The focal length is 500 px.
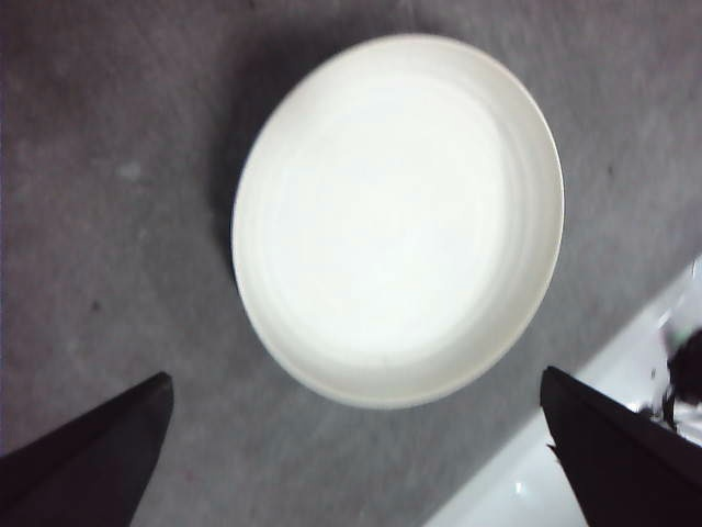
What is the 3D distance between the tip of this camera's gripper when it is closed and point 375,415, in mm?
210

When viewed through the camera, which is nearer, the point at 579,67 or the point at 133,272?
the point at 133,272

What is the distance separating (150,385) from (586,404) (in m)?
0.09

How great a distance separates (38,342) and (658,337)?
1.437 feet

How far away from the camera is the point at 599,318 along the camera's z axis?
388 mm

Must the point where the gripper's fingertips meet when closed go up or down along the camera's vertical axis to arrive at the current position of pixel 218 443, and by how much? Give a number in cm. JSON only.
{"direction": "down", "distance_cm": 7.1}

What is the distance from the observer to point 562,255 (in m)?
0.36

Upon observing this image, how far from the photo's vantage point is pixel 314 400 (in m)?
0.30

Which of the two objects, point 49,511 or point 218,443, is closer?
point 49,511

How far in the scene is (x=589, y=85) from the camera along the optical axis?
1.119 ft

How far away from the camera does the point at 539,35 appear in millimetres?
317

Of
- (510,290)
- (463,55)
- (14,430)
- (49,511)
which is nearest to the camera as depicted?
(49,511)

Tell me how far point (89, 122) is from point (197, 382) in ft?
0.46

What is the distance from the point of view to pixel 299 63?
0.26 meters

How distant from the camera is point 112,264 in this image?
243 millimetres

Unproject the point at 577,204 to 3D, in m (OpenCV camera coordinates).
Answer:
(0.156, -0.042, 0.358)

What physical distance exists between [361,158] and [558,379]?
7.42 inches

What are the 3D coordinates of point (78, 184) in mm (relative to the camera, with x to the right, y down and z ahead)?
(-130, -37, 231)

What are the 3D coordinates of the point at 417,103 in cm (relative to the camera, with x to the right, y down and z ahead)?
(3.3, -9.0, 28.1)

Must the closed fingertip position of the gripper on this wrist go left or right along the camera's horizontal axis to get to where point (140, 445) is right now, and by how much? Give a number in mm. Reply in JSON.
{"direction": "left", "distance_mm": 47}

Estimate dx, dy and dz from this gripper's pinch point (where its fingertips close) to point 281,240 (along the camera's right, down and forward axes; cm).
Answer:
(-4.3, -4.2, 14.4)

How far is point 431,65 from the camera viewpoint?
0.27 m

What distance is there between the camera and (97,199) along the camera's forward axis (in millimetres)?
235

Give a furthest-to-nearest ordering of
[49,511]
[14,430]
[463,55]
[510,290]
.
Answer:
[510,290], [463,55], [14,430], [49,511]

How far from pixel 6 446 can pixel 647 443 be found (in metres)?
0.27

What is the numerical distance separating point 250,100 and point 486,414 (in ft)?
0.86

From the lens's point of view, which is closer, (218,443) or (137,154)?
(137,154)
